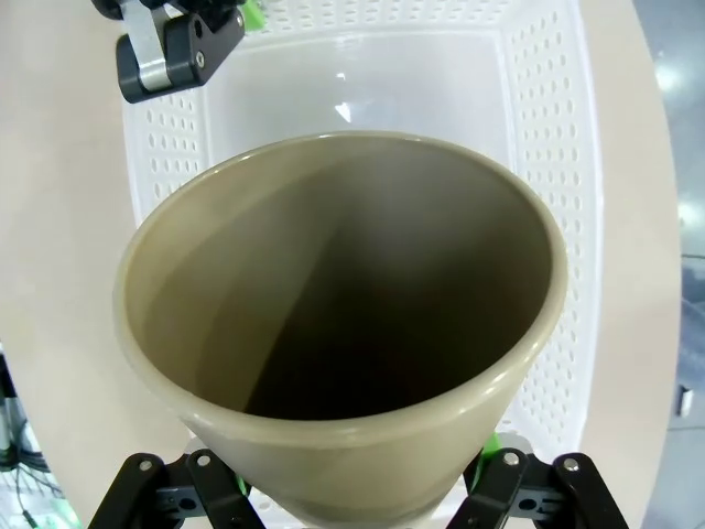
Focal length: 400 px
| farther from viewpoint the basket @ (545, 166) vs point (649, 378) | Point (649, 378) |
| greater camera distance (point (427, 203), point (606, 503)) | Point (427, 203) |
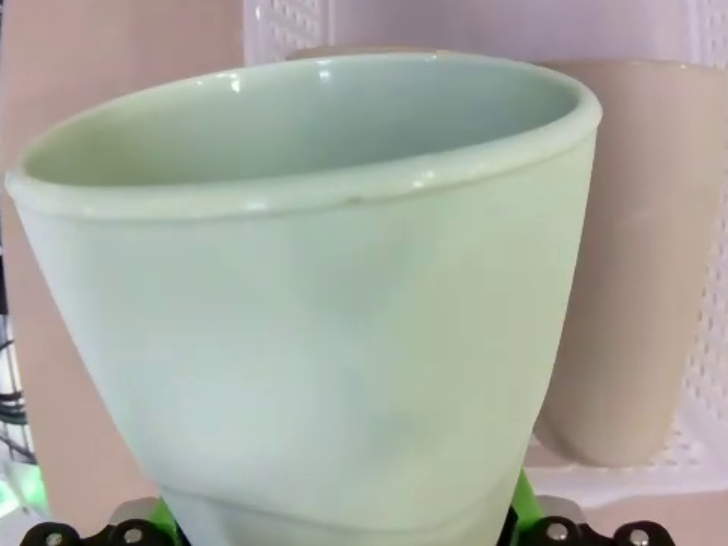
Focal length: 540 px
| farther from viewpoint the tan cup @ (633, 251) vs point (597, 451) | Point (597, 451) |
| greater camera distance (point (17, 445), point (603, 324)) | Point (17, 445) |
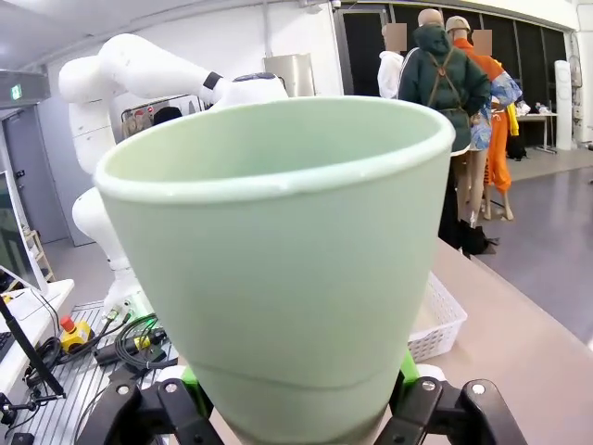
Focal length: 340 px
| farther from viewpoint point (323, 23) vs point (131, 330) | Point (323, 23) |
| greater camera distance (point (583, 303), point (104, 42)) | Point (104, 42) |
